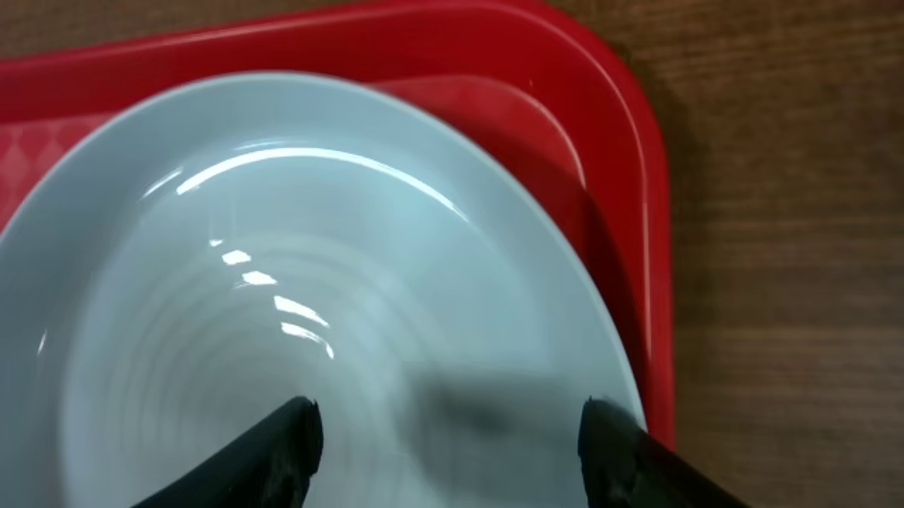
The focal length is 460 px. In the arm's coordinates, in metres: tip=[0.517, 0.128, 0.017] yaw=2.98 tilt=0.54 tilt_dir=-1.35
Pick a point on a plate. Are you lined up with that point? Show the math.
Plate: pixel (311, 297)
Where the gripper would land: (460, 402)
Gap right in the picture ≈ -0.041 m
Gap up in the picture ≈ 0.025 m
Picture right, in the arm's axes = (cos(yaw), sin(yaw)) = (cos(2.98), sin(2.98)) = (-0.987, 0.161)
Picture up, in the arm's axes = (-sin(yaw), cos(yaw)) = (-0.161, -0.987)
Move = gap right × picture right + gap up × picture up = -0.041 × (-0.987, 0.161) + 0.025 × (-0.161, -0.987) = (0.036, -0.031) m
New position = tip + move = (0.517, 0.128) + (0.036, -0.031) = (0.553, 0.097) m
Distance to move = √(0.036² + (-0.031)²) = 0.048 m
Lined up (within 0.02 m)? 0.048 ≥ 0.02, so no
